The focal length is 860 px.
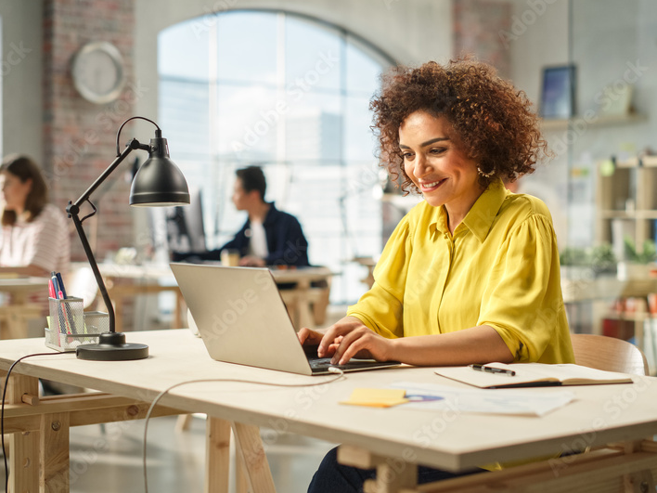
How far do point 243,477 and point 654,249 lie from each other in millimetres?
2499

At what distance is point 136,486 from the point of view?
10.9 feet

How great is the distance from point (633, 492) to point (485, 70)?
1.01 meters

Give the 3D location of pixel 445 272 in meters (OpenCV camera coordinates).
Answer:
(0.26, 0.06, 1.87)

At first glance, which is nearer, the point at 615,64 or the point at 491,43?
the point at 615,64

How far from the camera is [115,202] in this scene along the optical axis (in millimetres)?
6663

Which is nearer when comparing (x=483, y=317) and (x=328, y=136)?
(x=483, y=317)

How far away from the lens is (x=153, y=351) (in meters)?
1.87

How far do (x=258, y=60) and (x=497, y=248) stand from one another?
6552 mm

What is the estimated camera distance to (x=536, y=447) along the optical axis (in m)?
1.06

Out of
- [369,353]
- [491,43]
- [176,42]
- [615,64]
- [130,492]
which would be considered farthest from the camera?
[491,43]

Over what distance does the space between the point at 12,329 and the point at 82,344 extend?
7.26 feet

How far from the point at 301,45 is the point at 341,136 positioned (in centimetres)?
98

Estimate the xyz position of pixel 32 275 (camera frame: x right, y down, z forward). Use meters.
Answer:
(-1.48, 0.14, 4.32)

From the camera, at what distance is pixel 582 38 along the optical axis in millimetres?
4141

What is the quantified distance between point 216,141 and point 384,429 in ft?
22.4

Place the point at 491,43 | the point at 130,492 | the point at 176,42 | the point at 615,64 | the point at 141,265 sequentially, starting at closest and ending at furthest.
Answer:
the point at 130,492 < the point at 615,64 < the point at 141,265 < the point at 176,42 < the point at 491,43

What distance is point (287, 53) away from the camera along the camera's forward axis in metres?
8.17

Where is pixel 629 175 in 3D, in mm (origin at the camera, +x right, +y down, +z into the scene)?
(1437, -341, 4083)

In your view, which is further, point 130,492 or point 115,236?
point 115,236

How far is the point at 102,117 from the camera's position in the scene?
658 cm

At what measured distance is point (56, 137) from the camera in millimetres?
6380

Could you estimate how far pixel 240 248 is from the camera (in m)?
5.46
